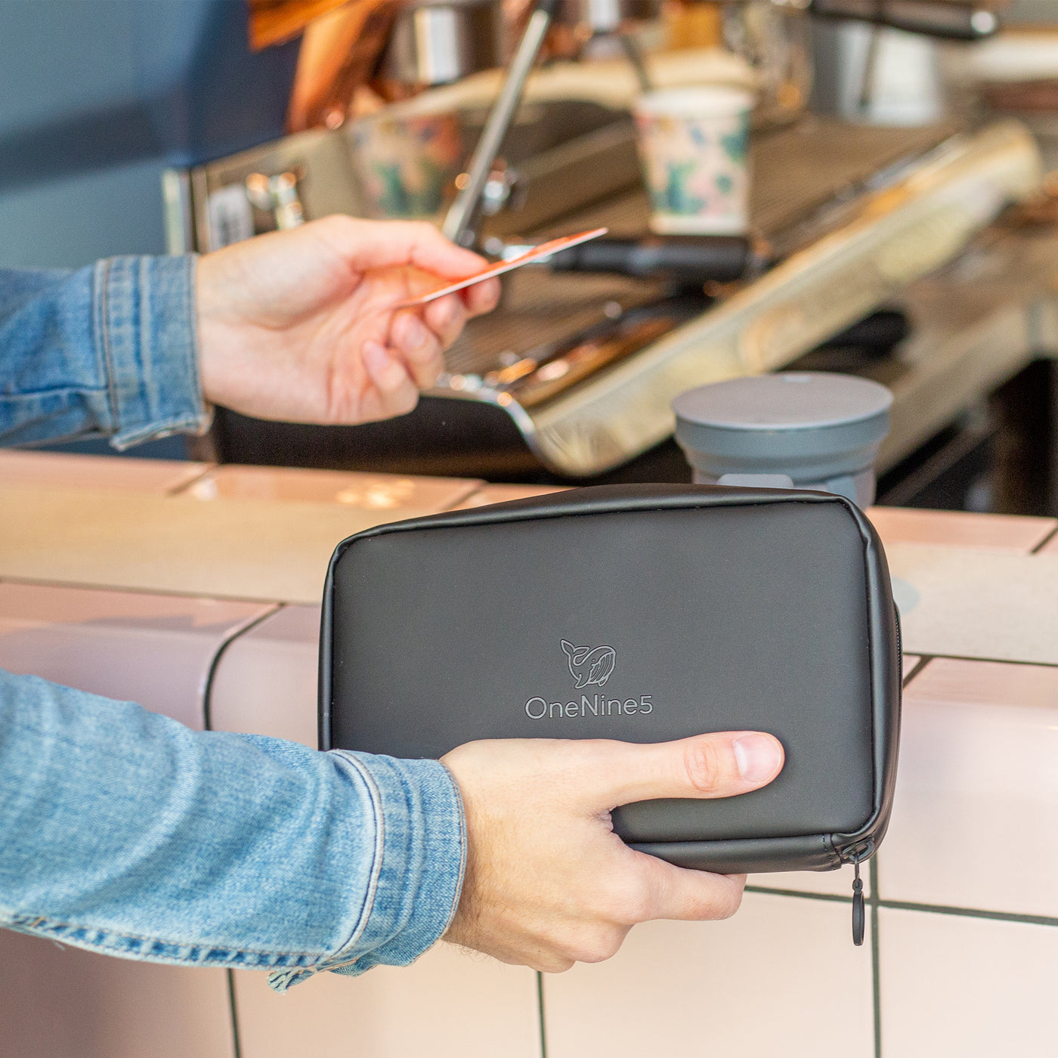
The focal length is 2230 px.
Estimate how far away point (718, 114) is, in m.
1.506
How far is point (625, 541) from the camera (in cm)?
81.0
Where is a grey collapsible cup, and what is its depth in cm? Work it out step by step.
Location: (786, 433)
Opposite edges: (676, 428), (886, 433)
Size in the image = sqrt((886 - 676)^2 + (433 - 428)^2) = 210 px
Real size ≈ 8.3 cm
Depth = focal length * real size / size in the image = 2230 * 8.3 / 210 = 88.1 cm
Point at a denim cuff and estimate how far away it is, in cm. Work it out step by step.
Location: (402, 867)
Opposite edges: (362, 972), (434, 761)
Size in the image = sqrt((434 - 362)^2 + (972 - 761)^2) = 223 px
Real size ≈ 7.9 cm
Depth = focal length * real size / size in the image = 2230 * 7.9 / 223 = 79.0 cm
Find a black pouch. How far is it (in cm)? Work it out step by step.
Location: (637, 651)
Opposite edges: (324, 595), (899, 697)
Size in the image = sqrt((899 - 324)^2 + (697 - 595)^2) = 584 px
Real size ≈ 21.1 cm
Depth = focal length * real size / size in the image = 2230 * 21.1 / 584 = 80.6 cm
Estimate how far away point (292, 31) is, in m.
1.514
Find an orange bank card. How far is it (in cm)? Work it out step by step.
Location: (508, 266)
Opposite edges: (398, 306), (607, 227)
Size in the image = sqrt((607 - 398)^2 + (306 - 227)^2) = 223 px
Real size ≈ 9.5 cm
Depth = focal length * real size / size in the image = 2230 * 9.5 / 223 = 95.0 cm
